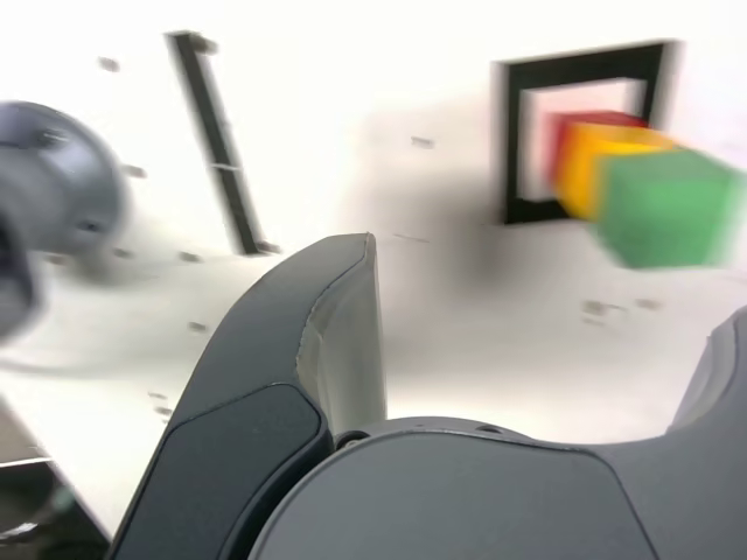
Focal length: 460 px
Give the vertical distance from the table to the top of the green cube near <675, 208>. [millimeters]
129 mm

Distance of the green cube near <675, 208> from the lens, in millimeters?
174 mm

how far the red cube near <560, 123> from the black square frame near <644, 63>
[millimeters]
53 mm

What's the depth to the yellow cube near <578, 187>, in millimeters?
246 mm

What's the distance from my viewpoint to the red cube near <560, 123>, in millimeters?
275 mm

